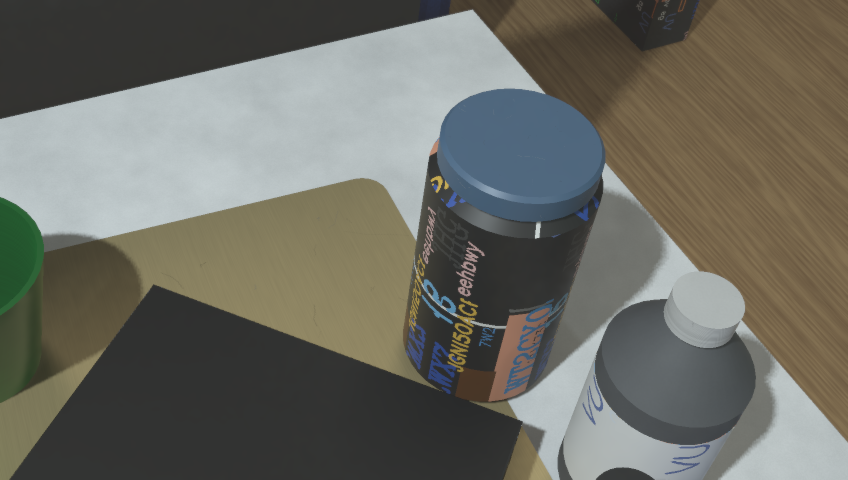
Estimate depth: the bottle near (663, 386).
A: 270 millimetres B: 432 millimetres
B: 432 millimetres
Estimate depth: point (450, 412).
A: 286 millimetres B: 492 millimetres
B: 492 millimetres
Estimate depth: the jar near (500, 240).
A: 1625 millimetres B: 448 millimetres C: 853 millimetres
B: 448 millimetres
